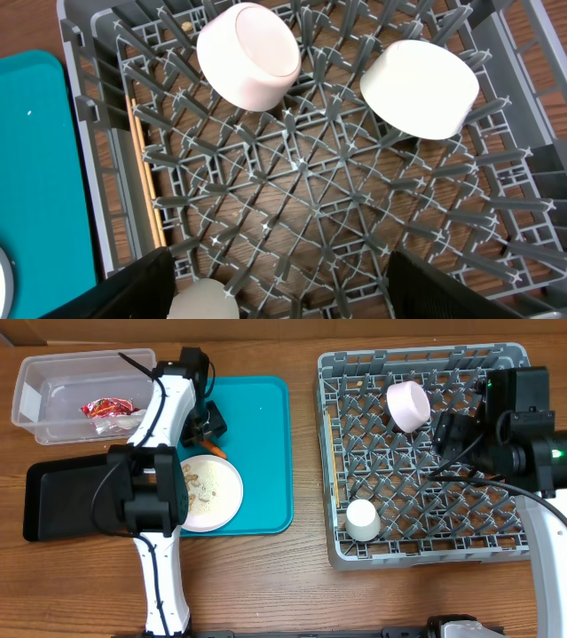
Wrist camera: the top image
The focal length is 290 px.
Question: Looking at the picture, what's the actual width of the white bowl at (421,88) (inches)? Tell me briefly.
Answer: My estimate is 4.1 inches.

